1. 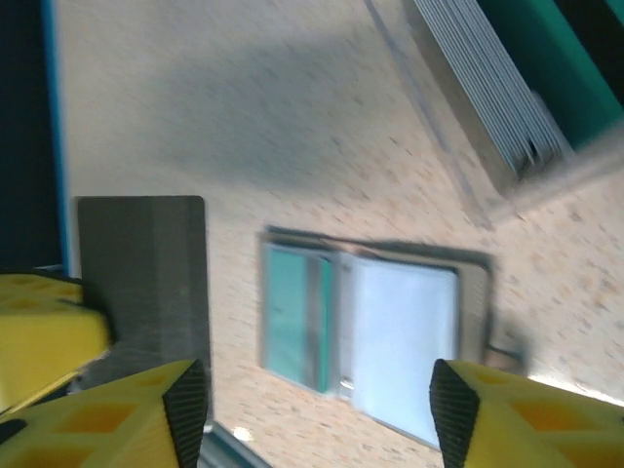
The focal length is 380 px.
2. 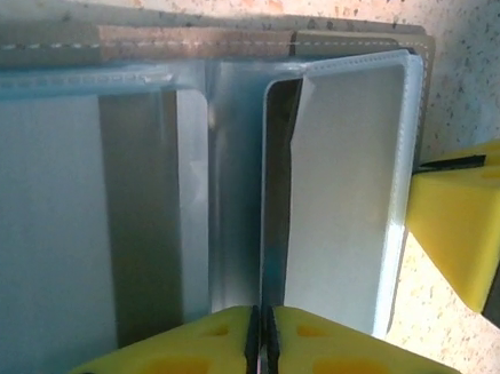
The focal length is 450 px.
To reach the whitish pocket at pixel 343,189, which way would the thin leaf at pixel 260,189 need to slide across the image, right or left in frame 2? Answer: right
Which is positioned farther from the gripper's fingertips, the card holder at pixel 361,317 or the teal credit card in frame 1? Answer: teal credit card
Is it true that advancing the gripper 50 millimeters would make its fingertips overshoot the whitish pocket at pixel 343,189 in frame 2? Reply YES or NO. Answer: YES
